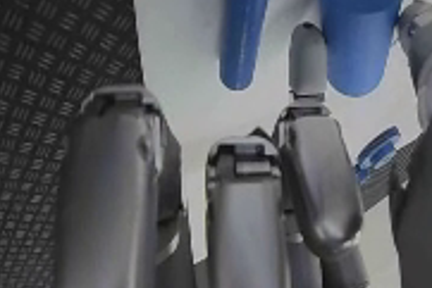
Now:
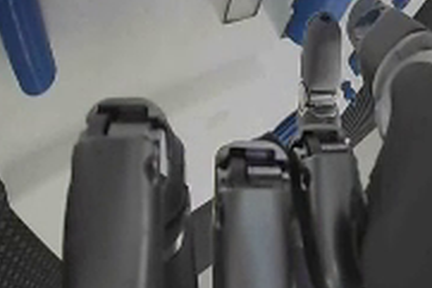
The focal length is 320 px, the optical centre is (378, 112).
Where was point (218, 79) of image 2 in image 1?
[345, 95]
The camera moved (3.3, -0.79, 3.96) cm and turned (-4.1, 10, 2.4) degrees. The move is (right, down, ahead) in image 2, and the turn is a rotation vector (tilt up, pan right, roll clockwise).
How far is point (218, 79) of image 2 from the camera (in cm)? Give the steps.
In image 1: (345, 95)
Lens distortion: too large to triangulate
Depth by eye: about 17.7 cm
